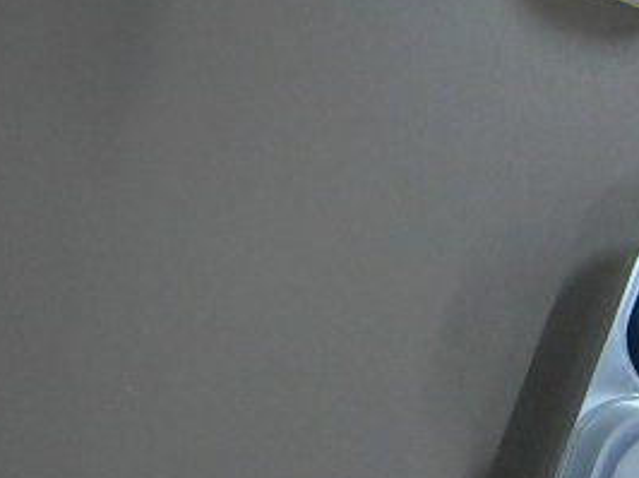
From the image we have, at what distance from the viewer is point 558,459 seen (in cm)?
32.2

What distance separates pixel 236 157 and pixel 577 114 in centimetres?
10.6

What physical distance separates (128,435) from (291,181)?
87mm

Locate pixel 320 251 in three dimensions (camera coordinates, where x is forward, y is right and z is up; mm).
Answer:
(329, 0, -3)

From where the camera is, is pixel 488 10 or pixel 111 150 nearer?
pixel 111 150

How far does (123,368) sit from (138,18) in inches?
3.99

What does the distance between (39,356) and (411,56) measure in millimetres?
141

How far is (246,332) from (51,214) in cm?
6.5

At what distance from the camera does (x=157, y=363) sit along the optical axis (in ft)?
1.039

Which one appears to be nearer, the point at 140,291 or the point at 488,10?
the point at 140,291

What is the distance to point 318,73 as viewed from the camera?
33.1cm

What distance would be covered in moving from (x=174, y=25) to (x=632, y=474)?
0.572 ft

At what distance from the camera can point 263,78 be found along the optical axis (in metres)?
0.327

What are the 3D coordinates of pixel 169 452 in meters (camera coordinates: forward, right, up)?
(0.317, -0.042, -0.060)

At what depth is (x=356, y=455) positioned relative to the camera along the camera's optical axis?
1.081ft

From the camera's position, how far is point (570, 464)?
0.316 meters

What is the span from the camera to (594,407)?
0.325 m

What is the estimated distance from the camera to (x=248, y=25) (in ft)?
1.072

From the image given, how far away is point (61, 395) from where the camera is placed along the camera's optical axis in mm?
310

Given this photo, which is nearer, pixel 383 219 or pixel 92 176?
pixel 92 176

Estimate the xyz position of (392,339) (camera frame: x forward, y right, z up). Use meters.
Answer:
(0.334, 0.021, -0.029)
